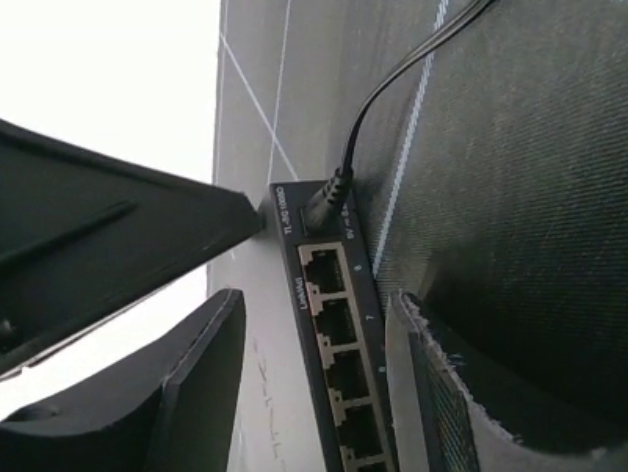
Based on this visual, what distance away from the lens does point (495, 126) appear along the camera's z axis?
0.381 feet

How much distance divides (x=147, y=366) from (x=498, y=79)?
80 millimetres

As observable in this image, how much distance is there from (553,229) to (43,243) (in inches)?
4.73

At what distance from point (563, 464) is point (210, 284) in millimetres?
409

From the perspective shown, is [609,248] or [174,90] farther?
[174,90]

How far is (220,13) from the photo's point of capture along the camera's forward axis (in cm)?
33.6

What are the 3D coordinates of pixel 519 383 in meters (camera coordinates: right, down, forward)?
(0.029, 0.021, 0.087)

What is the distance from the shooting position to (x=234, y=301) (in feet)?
0.435

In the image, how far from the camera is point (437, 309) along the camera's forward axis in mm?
144

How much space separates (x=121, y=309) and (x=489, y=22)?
11.3 cm

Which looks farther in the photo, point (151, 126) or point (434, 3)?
point (151, 126)

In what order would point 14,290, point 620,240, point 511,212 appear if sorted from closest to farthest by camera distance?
point 620,240 → point 511,212 → point 14,290

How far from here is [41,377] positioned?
1.739 ft

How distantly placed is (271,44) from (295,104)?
38mm

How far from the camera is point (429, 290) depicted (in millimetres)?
146

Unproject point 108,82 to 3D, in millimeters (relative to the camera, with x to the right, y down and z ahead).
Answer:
(-132, -99, 394)

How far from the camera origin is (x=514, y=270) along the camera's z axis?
0.377ft

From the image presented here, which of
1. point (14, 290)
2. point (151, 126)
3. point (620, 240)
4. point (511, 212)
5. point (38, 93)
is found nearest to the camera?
point (620, 240)

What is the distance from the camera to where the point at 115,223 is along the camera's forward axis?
167 mm

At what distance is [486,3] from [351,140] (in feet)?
0.209

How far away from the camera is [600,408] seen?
0.318 ft

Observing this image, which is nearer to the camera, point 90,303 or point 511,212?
point 511,212

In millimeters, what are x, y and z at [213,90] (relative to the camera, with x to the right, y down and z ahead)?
(-68, -99, 415)
